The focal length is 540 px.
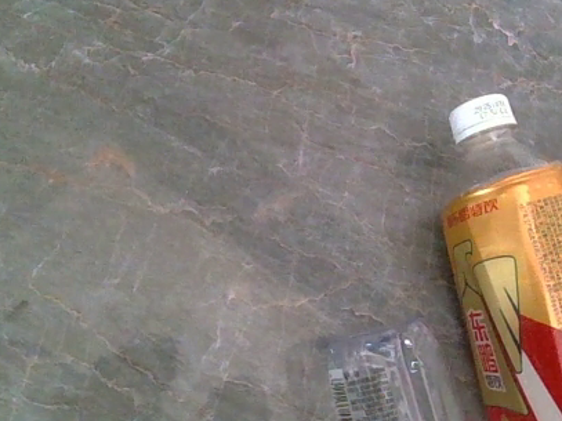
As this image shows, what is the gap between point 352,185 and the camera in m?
0.275

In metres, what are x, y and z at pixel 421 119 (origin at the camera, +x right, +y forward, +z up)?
(0.078, 0.296, 0.050)

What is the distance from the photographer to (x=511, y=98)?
31.7cm

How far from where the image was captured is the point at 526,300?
0.716ft

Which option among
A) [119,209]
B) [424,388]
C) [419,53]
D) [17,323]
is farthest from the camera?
[419,53]

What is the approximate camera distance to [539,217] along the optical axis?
0.223 m

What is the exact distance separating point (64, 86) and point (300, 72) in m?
0.112

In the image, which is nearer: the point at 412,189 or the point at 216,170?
the point at 216,170

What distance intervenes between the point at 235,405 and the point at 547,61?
10.92 inches

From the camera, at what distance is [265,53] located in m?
0.283

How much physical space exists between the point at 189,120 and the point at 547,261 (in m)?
0.173

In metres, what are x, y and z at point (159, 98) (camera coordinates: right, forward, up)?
(-0.056, 0.262, 0.052)

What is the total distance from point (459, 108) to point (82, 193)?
17.7 centimetres

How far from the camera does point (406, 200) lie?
28.1 centimetres

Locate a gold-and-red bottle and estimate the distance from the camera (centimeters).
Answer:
[539, 308], 21.5 centimeters

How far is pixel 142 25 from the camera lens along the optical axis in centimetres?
27.0

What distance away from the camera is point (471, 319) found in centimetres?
24.7

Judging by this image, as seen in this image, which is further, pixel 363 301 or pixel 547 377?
pixel 363 301
